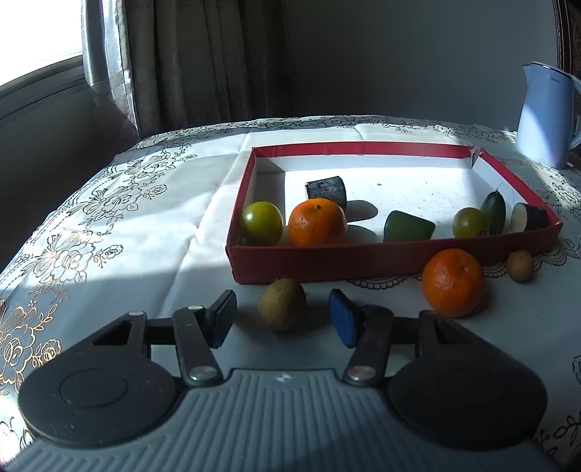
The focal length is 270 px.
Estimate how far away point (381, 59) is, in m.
1.00
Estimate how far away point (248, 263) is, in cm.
17.1
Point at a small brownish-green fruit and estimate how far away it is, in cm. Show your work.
Pixel: (281, 305)
Edge pixels: (262, 320), (303, 289)
Apparent span = √((303 − 262)² + (320 − 289)²) = 51 px
Actual span ≈ 2.9 cm
Distance = focal length × actual span / apparent span = 270 × 2.9 / 51 = 15.4 cm
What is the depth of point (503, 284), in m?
0.16
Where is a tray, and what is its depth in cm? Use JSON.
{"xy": [426, 180], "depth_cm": 29.0}
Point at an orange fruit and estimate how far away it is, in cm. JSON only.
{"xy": [452, 277], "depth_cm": 13.6}
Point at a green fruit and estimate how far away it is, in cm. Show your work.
Pixel: (261, 222)
Edge pixels: (240, 223), (283, 223)
Apparent span = 283 − 240 = 43 px
Actual span ≈ 3.1 cm
Distance = focal length × actual span / apparent span = 270 × 3.1 / 43 = 19.5 cm
